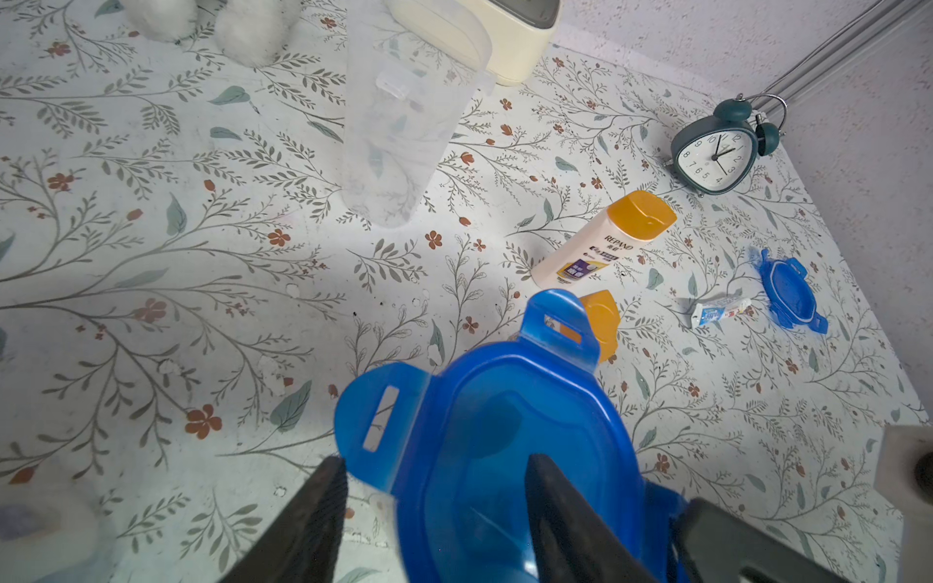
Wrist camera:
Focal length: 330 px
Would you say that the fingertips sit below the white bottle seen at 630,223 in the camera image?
Yep.

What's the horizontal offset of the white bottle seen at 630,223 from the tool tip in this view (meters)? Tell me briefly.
Roughly 0.126 m right for the white bottle seen at 630,223.

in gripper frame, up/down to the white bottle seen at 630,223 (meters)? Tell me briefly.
Just 0.025 m up.

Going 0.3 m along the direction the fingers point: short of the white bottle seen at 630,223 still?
nope

